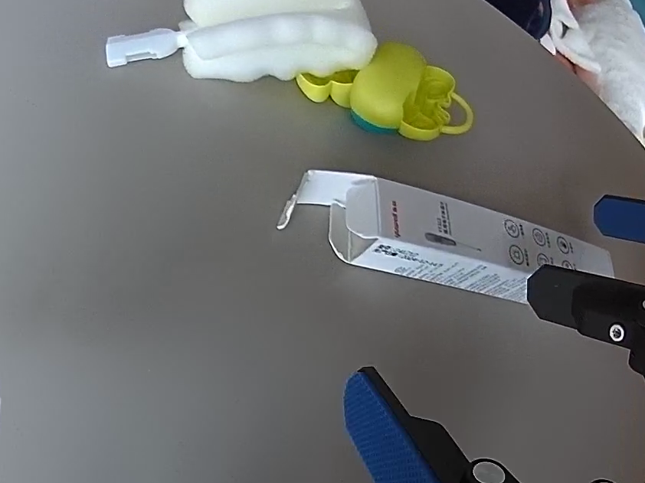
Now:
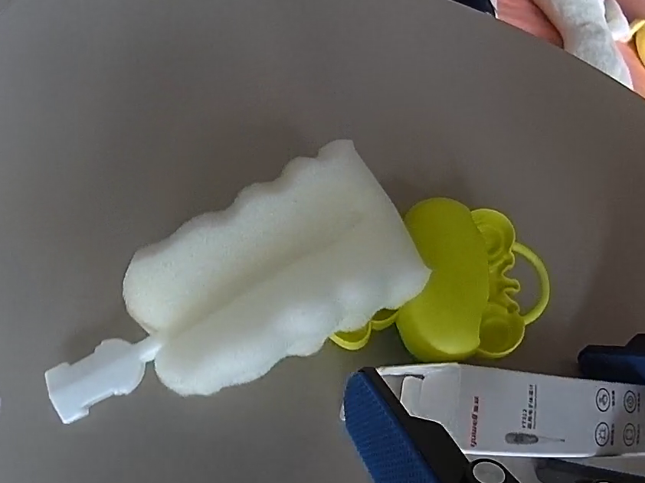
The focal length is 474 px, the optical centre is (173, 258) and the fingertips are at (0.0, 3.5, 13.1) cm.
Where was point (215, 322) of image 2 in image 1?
[234, 23]
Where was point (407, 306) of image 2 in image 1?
[357, 77]
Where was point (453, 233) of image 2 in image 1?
[406, 54]
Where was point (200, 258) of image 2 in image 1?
out of view
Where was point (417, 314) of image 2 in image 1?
[362, 83]
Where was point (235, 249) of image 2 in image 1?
out of view
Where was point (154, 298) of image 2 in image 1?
[201, 3]
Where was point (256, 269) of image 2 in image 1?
[269, 3]
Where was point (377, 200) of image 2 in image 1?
[355, 3]
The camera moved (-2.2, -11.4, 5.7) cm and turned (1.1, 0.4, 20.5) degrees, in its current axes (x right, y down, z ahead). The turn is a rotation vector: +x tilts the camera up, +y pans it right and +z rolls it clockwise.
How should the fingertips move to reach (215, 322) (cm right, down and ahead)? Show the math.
In image 1: (234, 23)
Lens distortion: too large to triangulate
Estimated depth ≈ 12.3 cm
Right of the camera = (x - centre x) × depth / focal length = (215 - 173) × 12.3 / 474 = 1.1 cm
Down from the camera = (y - centre y) × depth / focal length = (322 - 258) × 12.3 / 474 = 1.7 cm
From the fingertips = (right, down, depth) - fingertips = (1.1, 1.7, 12.3) - (0.0, 3.5, 13.1) = (1.1, -1.8, -0.8) cm
Between the fingers? no
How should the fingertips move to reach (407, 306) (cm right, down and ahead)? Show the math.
In image 1: (357, 77)
Lens distortion: too large to triangulate
Estimated depth ≈ 12.6 cm
Right of the camera ≈ 6.8 cm
Down from the camera ≈ 1.4 cm
From the fingertips = (right, down, depth) - fingertips = (6.8, 1.4, 12.6) - (0.0, 3.5, 13.1) = (6.8, -2.1, -0.5) cm
Between the fingers? no
